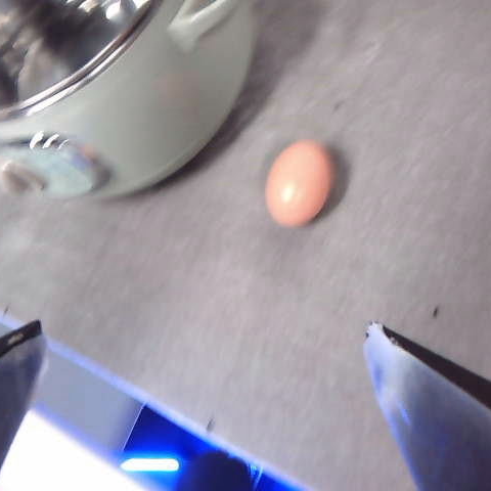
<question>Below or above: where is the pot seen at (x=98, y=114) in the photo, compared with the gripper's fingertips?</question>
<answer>above</answer>
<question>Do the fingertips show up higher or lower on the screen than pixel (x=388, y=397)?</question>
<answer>higher</answer>
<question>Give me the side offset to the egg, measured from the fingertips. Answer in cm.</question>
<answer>right by 6.3 centimetres</answer>
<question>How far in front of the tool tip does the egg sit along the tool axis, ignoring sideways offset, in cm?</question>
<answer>18.4 centimetres</answer>
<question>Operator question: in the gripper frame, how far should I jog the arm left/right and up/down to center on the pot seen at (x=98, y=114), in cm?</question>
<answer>left by 6.7 centimetres / up by 4.4 centimetres</answer>
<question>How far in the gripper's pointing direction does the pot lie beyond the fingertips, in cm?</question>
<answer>18.3 centimetres</answer>
